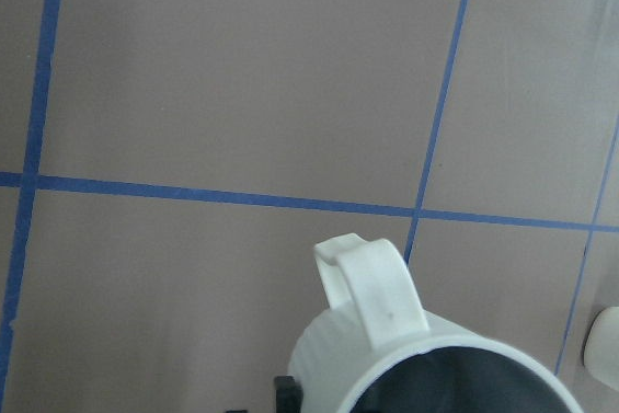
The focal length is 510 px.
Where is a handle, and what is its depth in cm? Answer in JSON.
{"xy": [364, 272], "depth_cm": 15.7}
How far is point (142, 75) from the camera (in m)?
0.377
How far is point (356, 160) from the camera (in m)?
0.502
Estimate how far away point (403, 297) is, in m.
0.156
